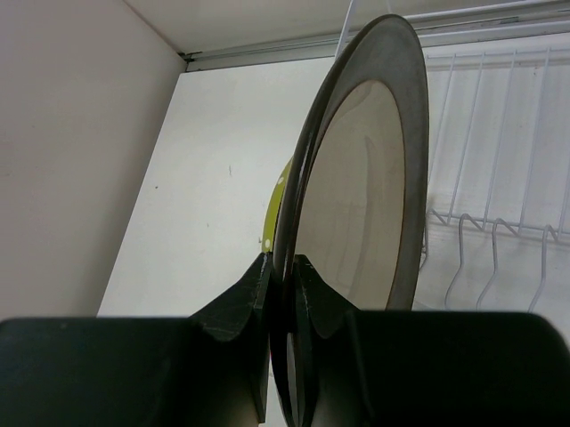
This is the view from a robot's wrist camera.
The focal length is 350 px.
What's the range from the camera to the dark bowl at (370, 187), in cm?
It's roughly 21.6 centimeters from the lens.
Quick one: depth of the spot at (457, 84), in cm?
I'd say 41.2 centimeters.
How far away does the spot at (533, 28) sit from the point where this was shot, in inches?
Roughly 15.2 inches.
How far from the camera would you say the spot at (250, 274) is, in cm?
That's 11.5 centimeters.
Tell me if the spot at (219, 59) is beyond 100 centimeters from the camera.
No.
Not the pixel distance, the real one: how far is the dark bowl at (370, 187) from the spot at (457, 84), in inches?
Somewhere around 11.2 inches.
